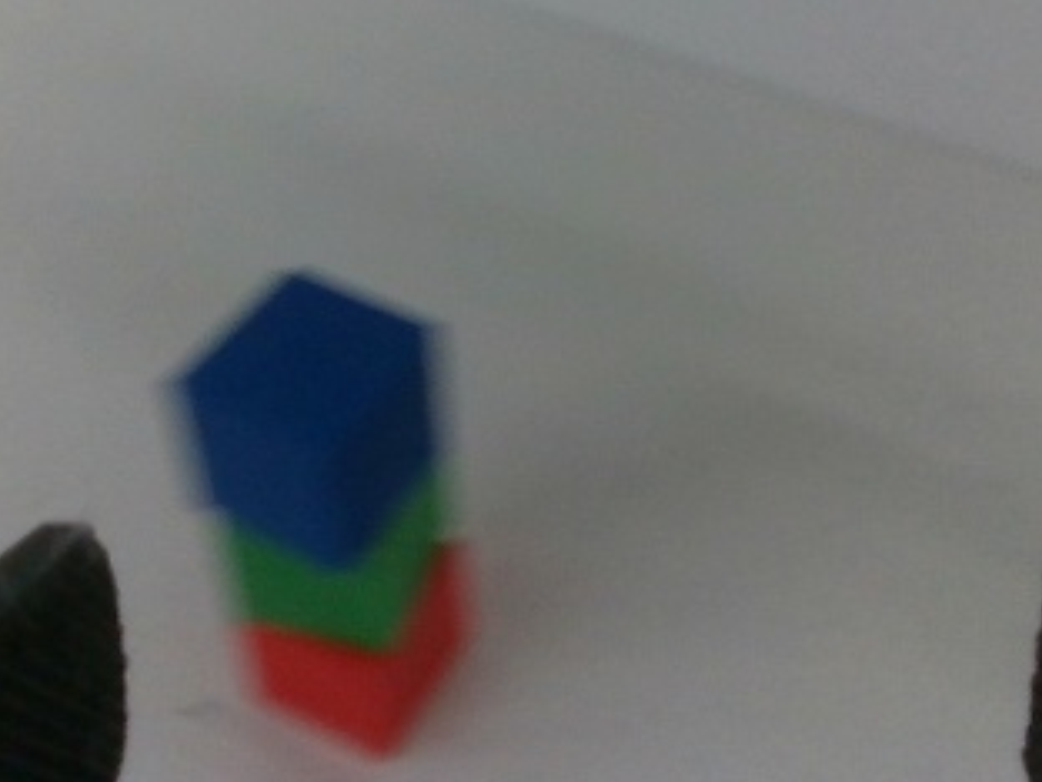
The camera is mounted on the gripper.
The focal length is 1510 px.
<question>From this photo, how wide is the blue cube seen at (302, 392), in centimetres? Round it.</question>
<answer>About 7 cm.</answer>
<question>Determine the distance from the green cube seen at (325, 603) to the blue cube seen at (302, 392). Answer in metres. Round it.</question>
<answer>approx 0.08 m</answer>
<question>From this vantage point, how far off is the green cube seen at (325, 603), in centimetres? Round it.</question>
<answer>Roughly 42 cm from the viewpoint.</answer>
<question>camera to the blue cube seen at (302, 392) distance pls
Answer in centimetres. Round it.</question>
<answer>It's roughly 37 cm from the lens.</answer>
